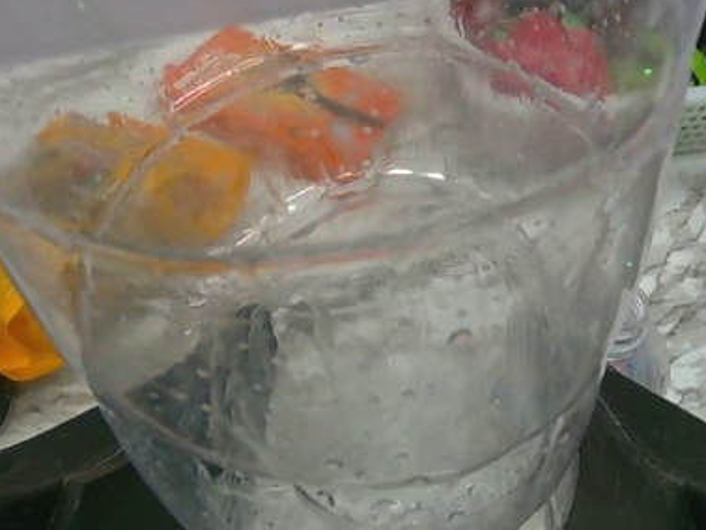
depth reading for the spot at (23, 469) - 0.080 m
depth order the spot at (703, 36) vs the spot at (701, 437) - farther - The spot at (703, 36)
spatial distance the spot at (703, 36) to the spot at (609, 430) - 0.553 m
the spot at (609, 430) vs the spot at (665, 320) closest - The spot at (609, 430)
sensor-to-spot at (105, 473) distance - 0.079 m
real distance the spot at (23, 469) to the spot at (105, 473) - 0.008 m
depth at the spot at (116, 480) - 0.081 m
